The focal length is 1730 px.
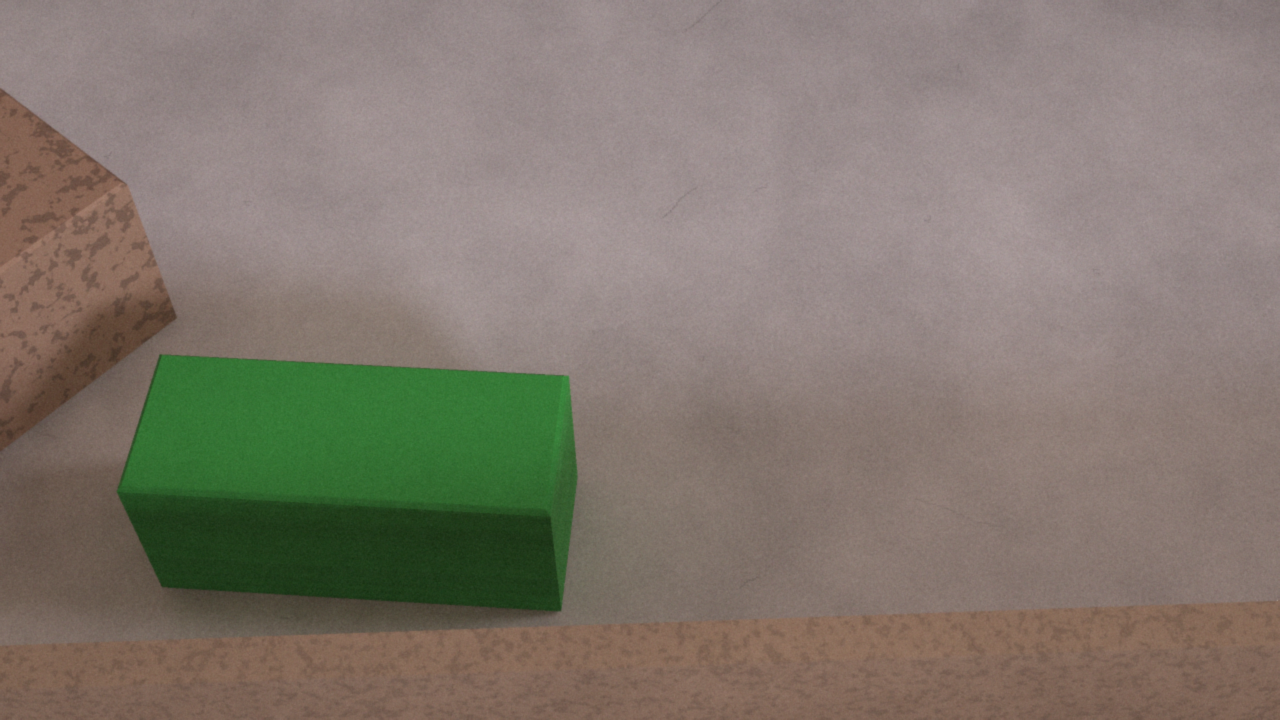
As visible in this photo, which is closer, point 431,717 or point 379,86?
point 431,717

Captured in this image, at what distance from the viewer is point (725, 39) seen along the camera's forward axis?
1.506 ft

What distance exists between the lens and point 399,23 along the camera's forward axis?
465 mm

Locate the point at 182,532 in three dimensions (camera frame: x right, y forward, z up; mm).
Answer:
(-90, 341, -34)

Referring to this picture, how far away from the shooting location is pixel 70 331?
14.89 inches

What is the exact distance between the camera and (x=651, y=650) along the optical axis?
26.6 centimetres

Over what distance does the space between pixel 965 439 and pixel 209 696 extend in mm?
181

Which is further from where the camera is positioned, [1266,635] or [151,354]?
[151,354]

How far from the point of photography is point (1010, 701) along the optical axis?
0.909ft

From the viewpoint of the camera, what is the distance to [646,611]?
35.5 cm

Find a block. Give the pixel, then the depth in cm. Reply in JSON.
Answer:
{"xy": [355, 481], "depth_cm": 33.0}

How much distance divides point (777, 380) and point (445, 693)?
0.471 feet

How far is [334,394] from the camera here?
0.342 metres

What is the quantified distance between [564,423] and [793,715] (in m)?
0.087

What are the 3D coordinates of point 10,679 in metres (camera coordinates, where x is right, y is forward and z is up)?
(-0.097, 0.265, -0.049)

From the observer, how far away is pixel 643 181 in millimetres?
428

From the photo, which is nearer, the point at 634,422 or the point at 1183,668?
the point at 1183,668

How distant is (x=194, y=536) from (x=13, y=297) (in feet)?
0.218
